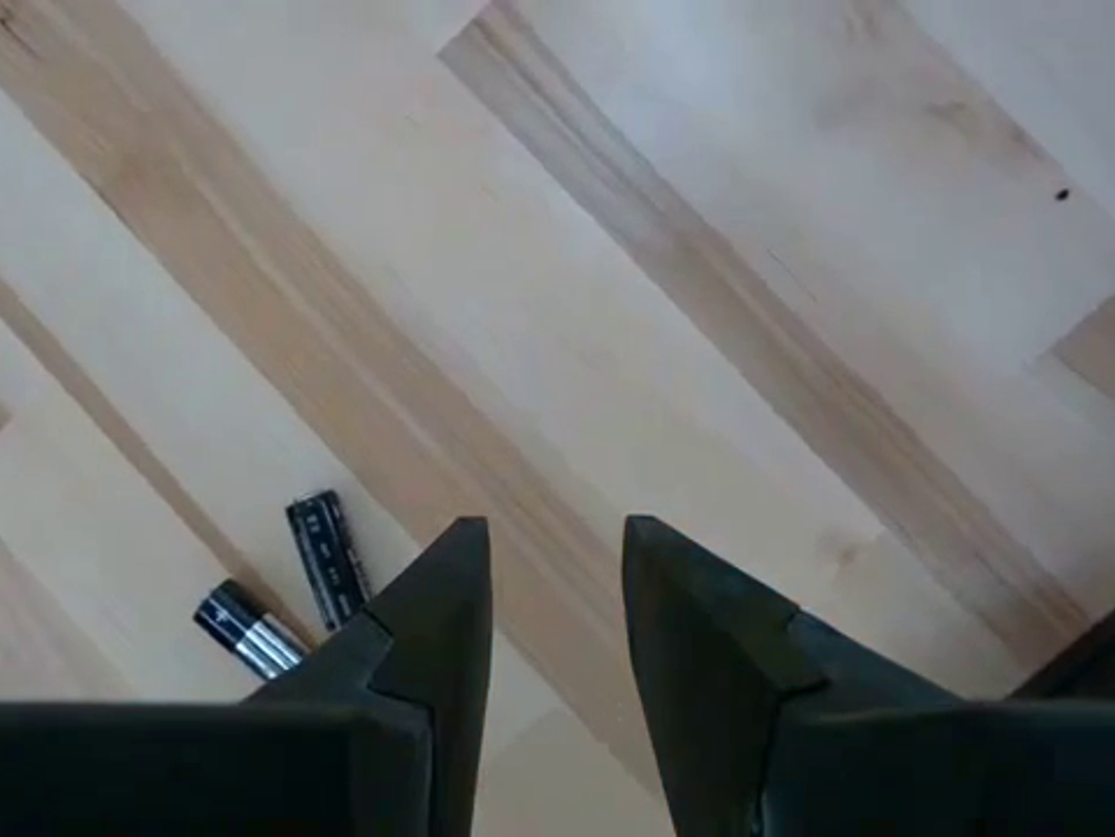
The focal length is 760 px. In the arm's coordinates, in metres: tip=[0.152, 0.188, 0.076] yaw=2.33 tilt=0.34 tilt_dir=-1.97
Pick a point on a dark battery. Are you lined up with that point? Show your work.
Dark battery: at (317, 514)
Going straight down, the gripper lands at: (566, 482)
Gap right in the image ≈ -0.063 m
Gap up in the image ≈ -0.009 m
Image right, in the arm's axes = (cos(yaw), sin(yaw)) = (cos(2.33), sin(2.33)) = (-0.688, 0.725)
Image up, in the arm's axes = (-sin(yaw), cos(yaw)) = (-0.725, -0.688)
Move = gap right · image right + gap up · image up = -0.063 · (-0.688, 0.725) + (-0.009) · (-0.725, -0.688) = (0.050, -0.039) m
Goal = tip + move = (0.152, 0.188) + (0.050, -0.039) = (0.202, 0.149) m
Distance to move = √(0.050² + (-0.039)²) = 0.063 m
Lined up (within 0.02 m)? 0.063 ≥ 0.02, so no
